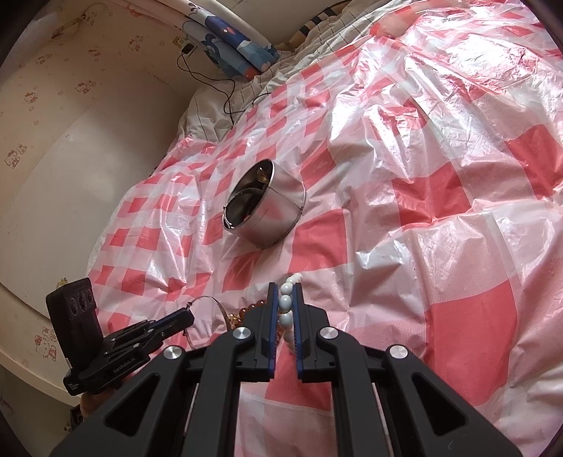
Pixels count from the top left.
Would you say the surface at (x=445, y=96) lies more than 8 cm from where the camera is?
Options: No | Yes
Yes
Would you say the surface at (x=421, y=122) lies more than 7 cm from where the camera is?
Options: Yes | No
Yes
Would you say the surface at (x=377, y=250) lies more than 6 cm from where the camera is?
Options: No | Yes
Yes
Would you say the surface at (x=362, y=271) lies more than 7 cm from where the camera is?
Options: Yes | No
Yes
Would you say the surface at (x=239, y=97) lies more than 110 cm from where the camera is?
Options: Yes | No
No
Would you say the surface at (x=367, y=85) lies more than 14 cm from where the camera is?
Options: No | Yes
Yes
